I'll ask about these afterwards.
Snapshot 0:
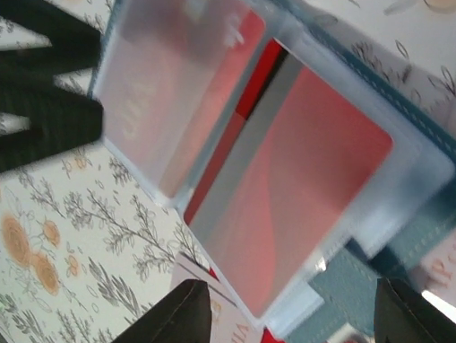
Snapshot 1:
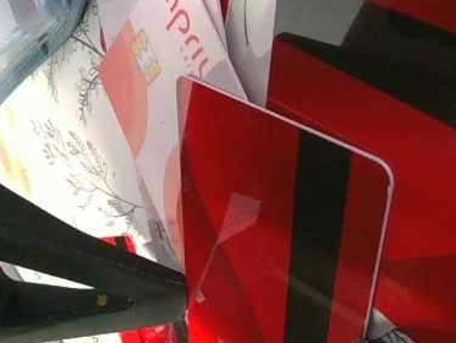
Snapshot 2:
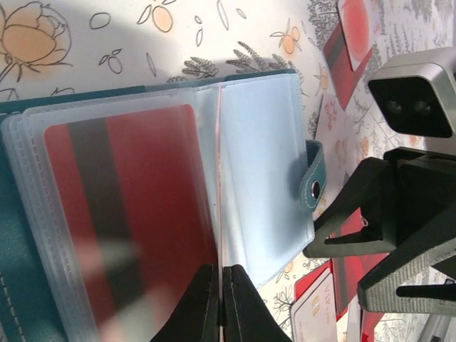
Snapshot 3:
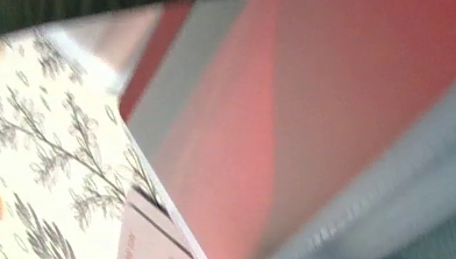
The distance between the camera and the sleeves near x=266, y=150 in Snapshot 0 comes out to 129 mm.
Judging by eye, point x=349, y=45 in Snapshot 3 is 78 mm from the camera.
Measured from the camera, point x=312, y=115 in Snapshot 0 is 115 mm away.
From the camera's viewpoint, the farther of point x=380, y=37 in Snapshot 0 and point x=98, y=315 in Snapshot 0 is point x=98, y=315 in Snapshot 0.
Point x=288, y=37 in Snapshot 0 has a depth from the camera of 118 mm.
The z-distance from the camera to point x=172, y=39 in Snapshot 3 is 105 mm.
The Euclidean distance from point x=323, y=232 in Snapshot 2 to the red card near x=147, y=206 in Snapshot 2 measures 128 mm.
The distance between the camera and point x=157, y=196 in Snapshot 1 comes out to 142 mm.
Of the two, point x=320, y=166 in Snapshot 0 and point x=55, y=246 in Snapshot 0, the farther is point x=55, y=246 in Snapshot 0.
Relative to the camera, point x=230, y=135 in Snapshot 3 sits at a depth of 97 mm.
